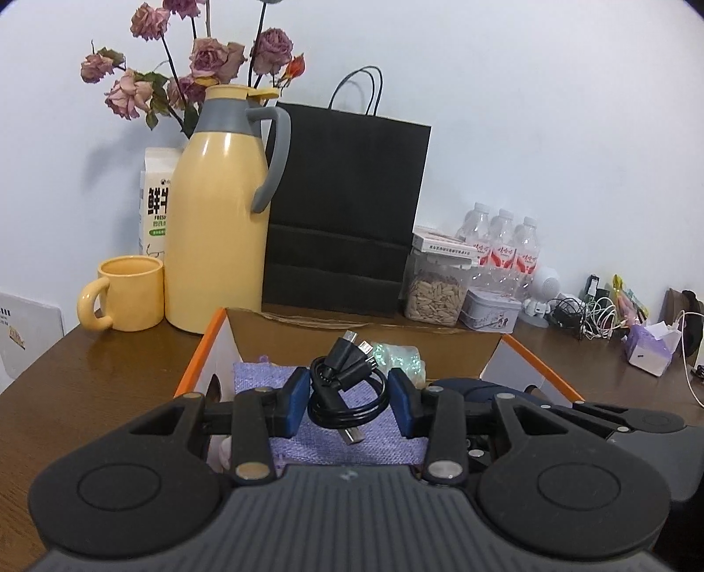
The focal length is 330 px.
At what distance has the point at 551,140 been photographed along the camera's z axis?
0.59 m

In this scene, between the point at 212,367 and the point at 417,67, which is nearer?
the point at 212,367

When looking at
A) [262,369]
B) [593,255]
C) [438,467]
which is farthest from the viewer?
[593,255]

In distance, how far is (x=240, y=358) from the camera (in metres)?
0.33

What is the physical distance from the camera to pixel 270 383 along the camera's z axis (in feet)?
0.70

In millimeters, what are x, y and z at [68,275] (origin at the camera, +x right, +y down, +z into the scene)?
(-696, -47, 591)

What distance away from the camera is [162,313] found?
0.40 metres

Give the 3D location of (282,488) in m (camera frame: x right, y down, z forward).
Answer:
(-0.013, 0.037, 0.054)

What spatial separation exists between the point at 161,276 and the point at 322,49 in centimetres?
50.1

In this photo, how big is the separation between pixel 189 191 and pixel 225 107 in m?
0.11

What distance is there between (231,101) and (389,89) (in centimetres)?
34.5

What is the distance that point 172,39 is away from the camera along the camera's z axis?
0.45m

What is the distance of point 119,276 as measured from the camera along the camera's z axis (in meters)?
0.33

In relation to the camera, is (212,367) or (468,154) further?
(468,154)

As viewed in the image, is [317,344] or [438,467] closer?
[438,467]

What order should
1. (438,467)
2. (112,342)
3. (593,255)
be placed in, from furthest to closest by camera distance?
(593,255) → (112,342) → (438,467)

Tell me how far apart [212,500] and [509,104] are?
771 millimetres

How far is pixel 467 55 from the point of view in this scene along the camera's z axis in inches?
20.39

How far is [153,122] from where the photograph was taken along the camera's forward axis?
14.92 inches

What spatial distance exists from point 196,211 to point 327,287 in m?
0.25

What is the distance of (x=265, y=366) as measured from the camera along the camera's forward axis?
23.0cm

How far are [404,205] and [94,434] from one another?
0.51 metres

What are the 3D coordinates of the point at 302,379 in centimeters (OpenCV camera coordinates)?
(-1.9, 3.5, 12.9)
